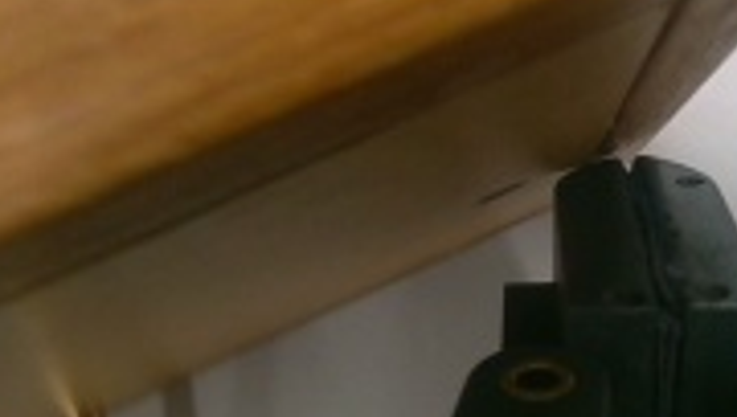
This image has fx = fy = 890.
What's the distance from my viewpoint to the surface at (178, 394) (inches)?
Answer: About 6.2 inches
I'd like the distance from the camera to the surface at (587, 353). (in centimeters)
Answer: About 7.4 centimeters
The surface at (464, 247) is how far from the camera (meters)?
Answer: About 0.140 meters
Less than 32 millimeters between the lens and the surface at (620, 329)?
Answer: No
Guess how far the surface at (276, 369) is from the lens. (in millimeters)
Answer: About 153 millimeters
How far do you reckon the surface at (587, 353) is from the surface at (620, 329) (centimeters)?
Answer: About 0.3 centimeters
